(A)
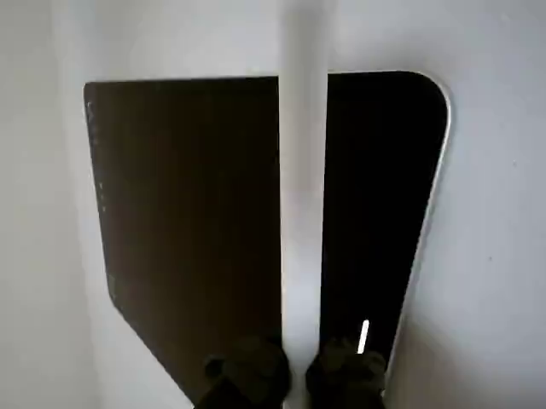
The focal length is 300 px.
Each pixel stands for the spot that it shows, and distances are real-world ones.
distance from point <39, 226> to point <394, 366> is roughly 43.1 cm
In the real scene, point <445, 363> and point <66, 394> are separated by 58.9 cm, point to point.
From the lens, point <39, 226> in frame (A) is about 38.2 cm away.
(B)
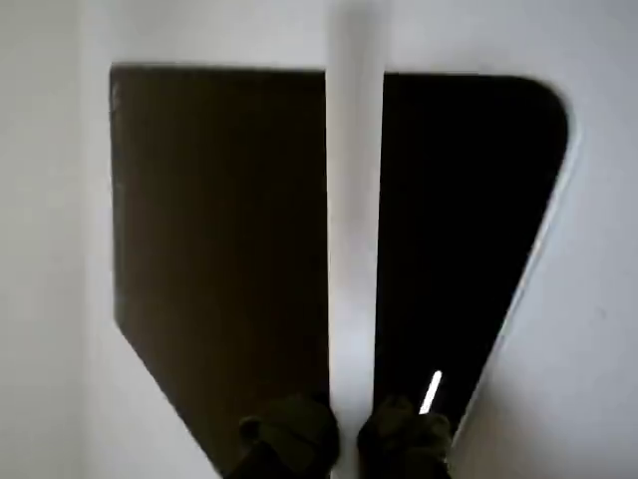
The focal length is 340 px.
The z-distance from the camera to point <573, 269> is 6.5 cm.
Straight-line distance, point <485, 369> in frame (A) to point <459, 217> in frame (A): 3.6 cm.
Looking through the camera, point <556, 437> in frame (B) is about 7.0 cm away.
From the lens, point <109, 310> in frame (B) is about 34.3 cm away.
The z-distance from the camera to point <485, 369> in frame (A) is 6.8 cm.
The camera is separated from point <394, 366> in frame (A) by 8.6 cm.
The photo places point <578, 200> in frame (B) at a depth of 6.3 cm.
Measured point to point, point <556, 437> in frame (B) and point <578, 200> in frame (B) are 4.8 cm apart.
